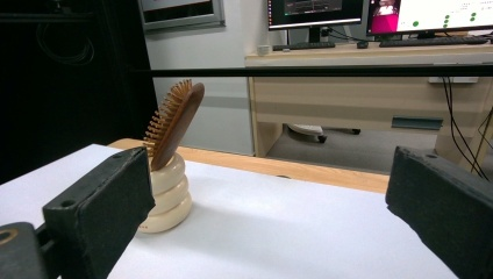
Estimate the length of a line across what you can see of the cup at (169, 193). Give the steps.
Real span ~ 11.0 cm
Edges: (162, 230), (178, 155)
Span in the image = sqrt((178 - 162)**2 + (230 - 155)**2) = 77 px
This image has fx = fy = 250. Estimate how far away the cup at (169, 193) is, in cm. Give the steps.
Depth = focal length * real span / span in the image = 250 * 11.0 / 77 = 35.7 cm
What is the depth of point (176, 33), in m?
1.58
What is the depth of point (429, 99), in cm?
119.4
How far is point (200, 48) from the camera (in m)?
1.54
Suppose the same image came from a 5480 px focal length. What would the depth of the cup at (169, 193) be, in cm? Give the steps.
Depth = focal length * real span / span in the image = 5480 * 11.0 / 77 = 782.9 cm
